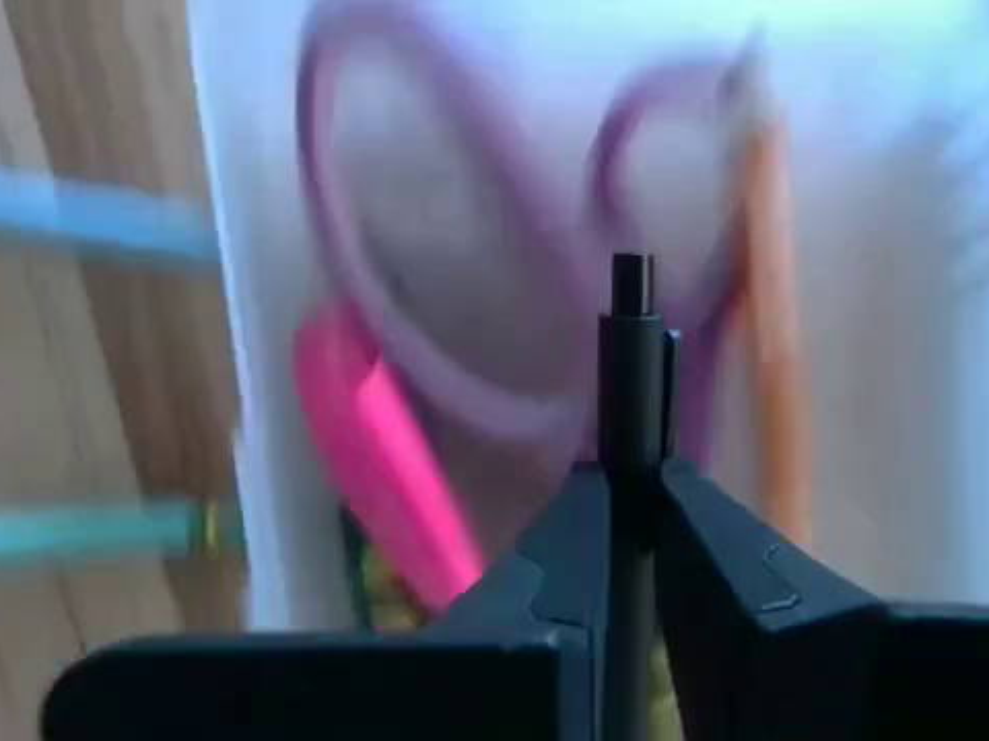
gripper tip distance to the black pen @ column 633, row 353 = 24 millimetres
